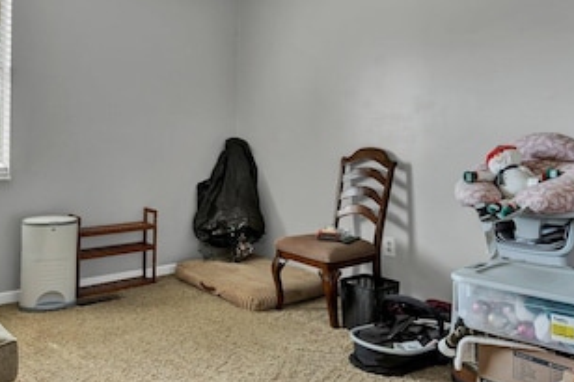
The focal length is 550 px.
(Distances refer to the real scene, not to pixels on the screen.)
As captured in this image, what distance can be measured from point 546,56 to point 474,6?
0.53 m

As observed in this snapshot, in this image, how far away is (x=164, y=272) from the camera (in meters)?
4.41

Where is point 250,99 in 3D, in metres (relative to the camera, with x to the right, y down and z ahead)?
(-0.33, -0.81, 4.75)

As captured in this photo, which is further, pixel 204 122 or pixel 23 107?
pixel 204 122

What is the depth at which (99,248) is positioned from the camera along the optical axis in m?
3.87

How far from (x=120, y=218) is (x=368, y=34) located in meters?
2.29

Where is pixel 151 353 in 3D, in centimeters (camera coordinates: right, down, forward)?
(-73, 85, 293)

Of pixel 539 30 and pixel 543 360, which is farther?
pixel 539 30

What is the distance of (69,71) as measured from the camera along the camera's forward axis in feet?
12.3

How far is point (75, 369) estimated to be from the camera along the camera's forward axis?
106 inches

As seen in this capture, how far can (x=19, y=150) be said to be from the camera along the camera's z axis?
3.54m

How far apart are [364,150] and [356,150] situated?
0.13 metres

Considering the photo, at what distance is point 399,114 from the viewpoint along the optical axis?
3777mm

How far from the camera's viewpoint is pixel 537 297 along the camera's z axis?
228 cm

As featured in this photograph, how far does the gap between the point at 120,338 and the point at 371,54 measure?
249 centimetres

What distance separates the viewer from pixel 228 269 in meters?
4.23

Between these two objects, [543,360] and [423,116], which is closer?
[543,360]

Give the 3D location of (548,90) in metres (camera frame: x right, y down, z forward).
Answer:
(1.40, -0.56, 3.14)

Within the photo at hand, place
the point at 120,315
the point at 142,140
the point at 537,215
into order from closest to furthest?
the point at 537,215 → the point at 120,315 → the point at 142,140

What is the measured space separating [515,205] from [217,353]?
166 centimetres

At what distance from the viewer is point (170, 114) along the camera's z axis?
4.39 m

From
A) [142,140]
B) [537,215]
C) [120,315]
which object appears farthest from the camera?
[142,140]

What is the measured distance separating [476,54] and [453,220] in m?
1.01
